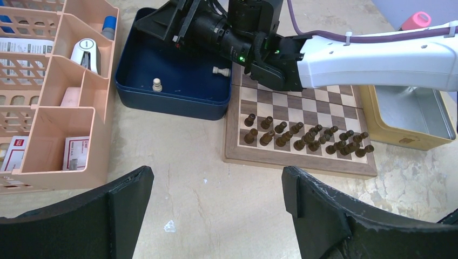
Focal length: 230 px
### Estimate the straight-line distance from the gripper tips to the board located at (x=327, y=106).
About 38.2cm

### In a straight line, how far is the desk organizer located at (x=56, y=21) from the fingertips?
About 38.1cm

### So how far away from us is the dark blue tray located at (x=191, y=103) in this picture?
About 37.1cm

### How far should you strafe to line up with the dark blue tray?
Left 5.7cm

